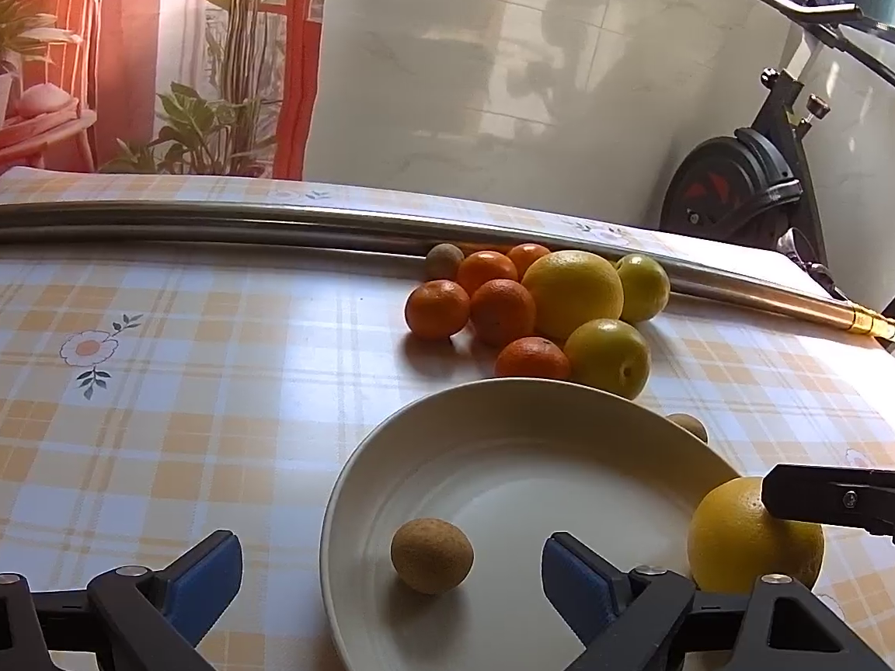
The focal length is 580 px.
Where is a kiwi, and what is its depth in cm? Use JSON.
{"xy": [432, 554], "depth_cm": 17.9}
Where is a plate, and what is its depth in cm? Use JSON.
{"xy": [370, 500], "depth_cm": 20.9}
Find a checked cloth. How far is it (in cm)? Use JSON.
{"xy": [36, 422], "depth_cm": 22.6}
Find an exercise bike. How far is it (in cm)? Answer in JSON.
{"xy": [758, 182], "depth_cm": 103.5}
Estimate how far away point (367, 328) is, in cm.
31.9
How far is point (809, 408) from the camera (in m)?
0.336
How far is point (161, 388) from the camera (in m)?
0.258
